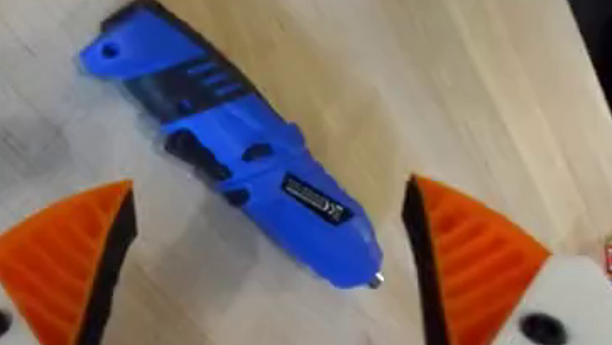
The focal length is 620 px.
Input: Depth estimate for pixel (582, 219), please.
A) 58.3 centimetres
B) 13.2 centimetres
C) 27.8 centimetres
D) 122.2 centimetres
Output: A
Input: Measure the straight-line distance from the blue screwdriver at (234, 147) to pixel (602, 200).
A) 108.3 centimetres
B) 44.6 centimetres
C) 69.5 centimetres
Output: B
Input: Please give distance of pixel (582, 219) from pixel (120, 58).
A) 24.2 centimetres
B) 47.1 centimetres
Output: B
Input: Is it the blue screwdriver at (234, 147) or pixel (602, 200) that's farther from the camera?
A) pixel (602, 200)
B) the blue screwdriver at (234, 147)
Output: A
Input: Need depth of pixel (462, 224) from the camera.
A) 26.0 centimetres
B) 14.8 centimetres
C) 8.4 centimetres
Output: B
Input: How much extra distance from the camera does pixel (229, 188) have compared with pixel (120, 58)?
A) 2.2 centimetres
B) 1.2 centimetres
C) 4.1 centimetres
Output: C
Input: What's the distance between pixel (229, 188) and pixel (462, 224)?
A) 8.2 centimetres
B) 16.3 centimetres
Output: B
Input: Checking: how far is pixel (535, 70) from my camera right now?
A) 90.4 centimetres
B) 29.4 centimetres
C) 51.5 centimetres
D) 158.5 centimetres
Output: C
